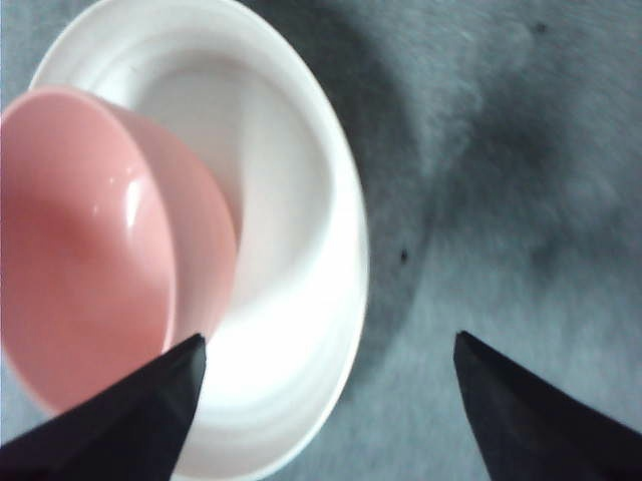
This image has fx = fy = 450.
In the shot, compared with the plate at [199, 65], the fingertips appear lower.
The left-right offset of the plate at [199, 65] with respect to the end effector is 5.6 centimetres left.
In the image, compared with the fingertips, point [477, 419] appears lower.
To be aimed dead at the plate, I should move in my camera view up.
